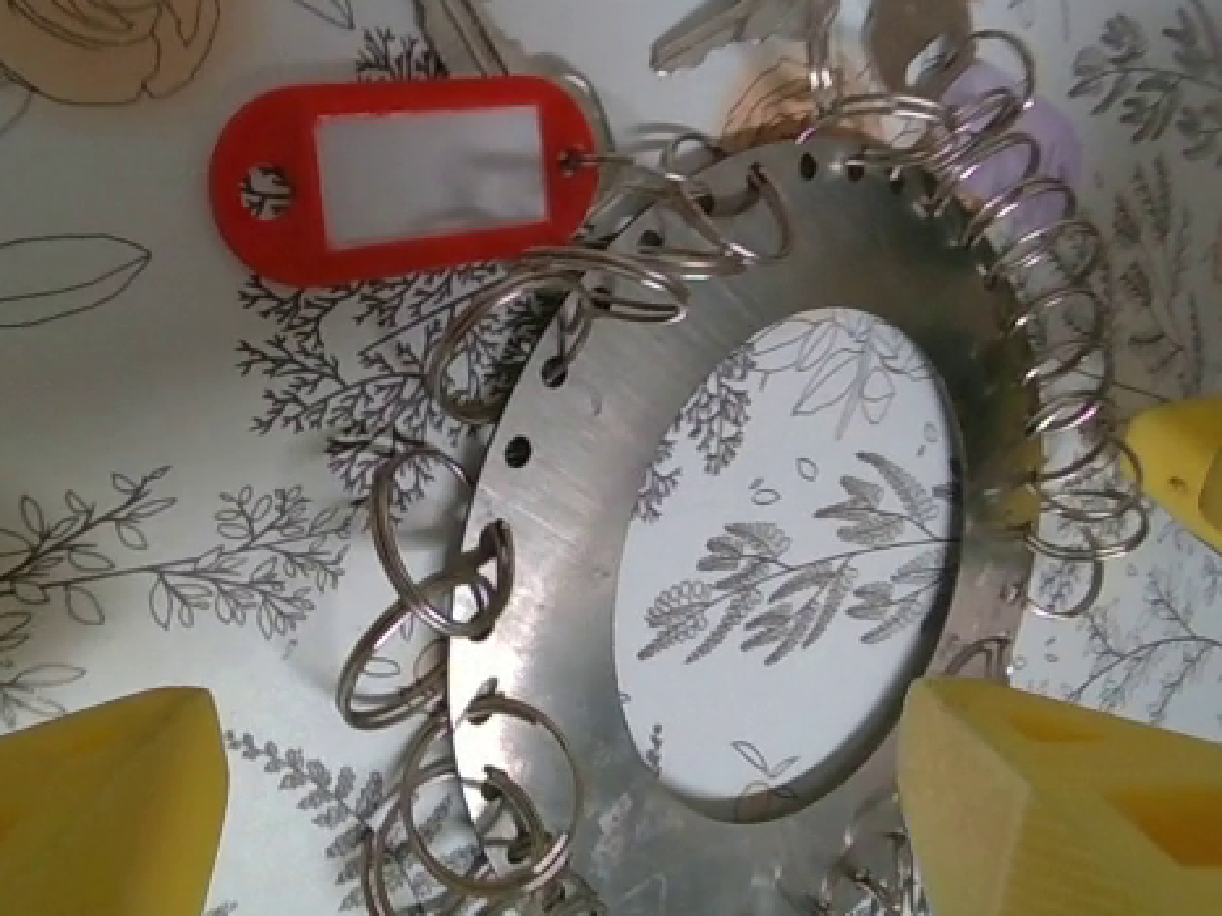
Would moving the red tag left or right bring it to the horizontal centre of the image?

right

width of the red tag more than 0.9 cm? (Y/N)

Y

